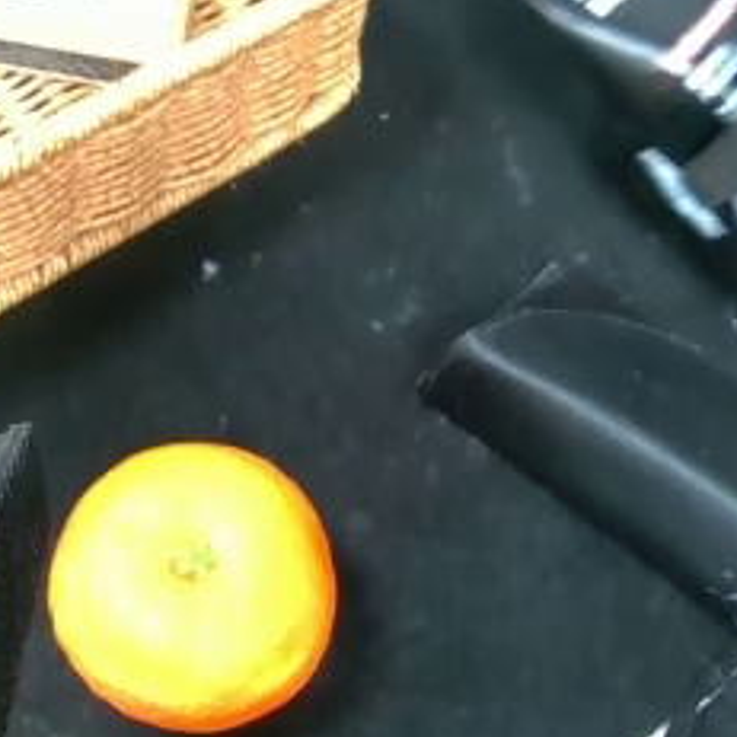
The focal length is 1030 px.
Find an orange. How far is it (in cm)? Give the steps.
Location: (189, 598)
Opposite edges: (193, 445), (193, 732)
Apparent span = 732 - 445 = 287 px
Physical span ≈ 7.2 cm
Distance = focal length * physical span / apparent span = 1030 * 7.2 / 287 = 25.8 cm
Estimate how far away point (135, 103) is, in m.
0.278
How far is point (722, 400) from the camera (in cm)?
30.7
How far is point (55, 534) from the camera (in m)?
0.299
